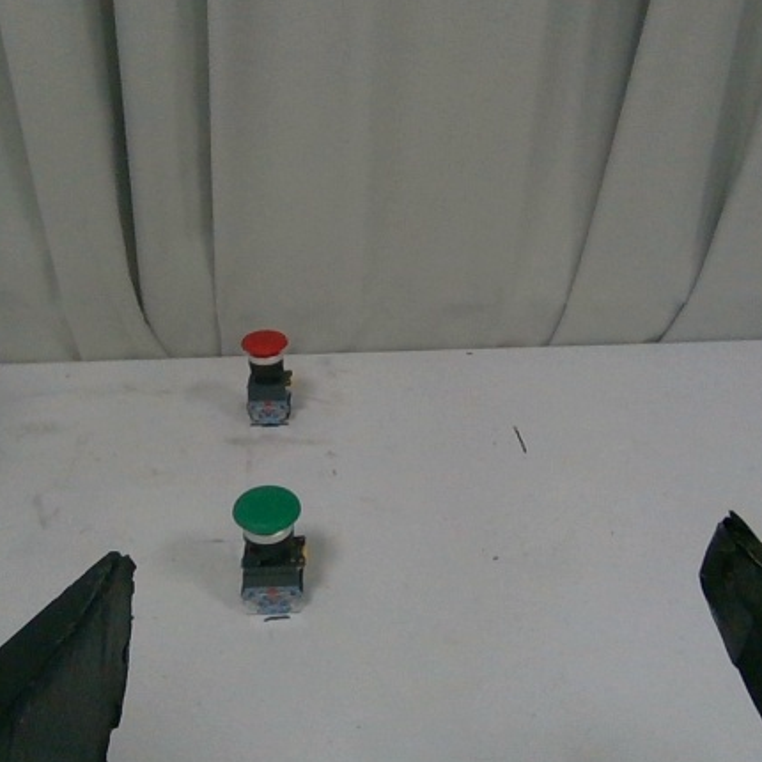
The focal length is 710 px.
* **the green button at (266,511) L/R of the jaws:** left
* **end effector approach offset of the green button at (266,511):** 23.8 cm
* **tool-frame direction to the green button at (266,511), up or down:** down
